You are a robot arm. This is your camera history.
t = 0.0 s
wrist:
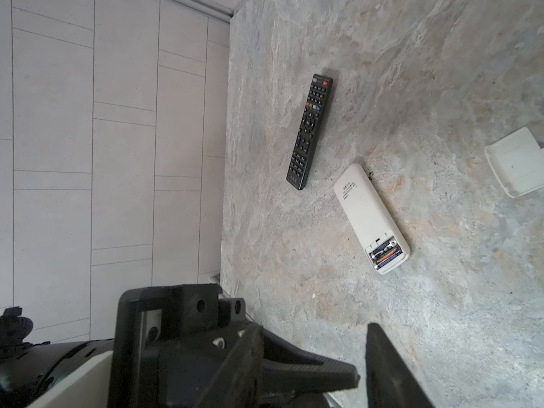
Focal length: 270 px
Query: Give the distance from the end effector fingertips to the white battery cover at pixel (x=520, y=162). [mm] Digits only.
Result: 243
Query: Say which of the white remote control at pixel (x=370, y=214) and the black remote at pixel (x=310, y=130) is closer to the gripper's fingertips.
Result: white remote control
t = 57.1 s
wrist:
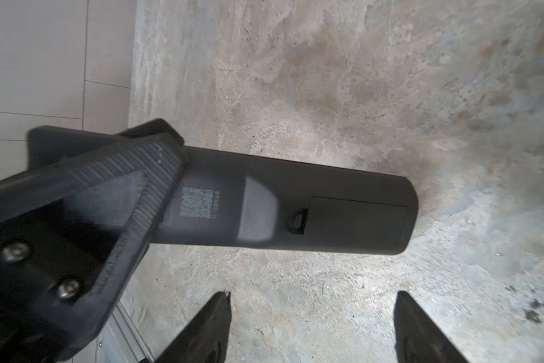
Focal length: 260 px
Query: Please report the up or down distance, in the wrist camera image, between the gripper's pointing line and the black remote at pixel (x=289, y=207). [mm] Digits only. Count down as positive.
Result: -16
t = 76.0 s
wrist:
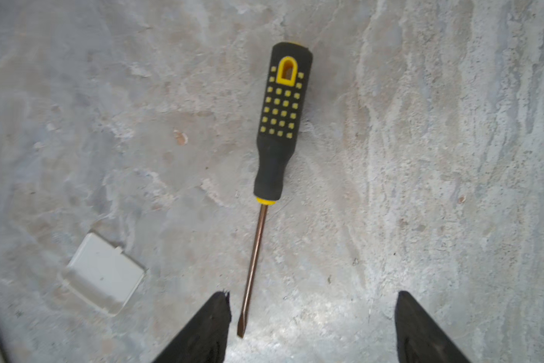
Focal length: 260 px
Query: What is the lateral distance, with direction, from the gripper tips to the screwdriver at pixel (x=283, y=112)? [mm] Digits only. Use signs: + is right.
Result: -12
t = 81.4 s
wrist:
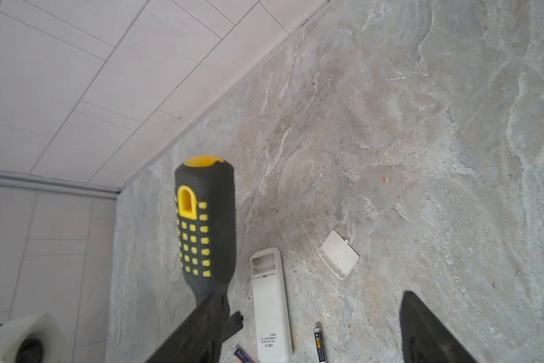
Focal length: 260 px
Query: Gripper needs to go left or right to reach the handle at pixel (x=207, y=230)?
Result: left
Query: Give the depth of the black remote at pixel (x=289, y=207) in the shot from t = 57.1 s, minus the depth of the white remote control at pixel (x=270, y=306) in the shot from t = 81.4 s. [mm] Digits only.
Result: -235
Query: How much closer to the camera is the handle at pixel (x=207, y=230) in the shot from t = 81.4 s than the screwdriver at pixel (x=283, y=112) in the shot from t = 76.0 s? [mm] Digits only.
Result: 33
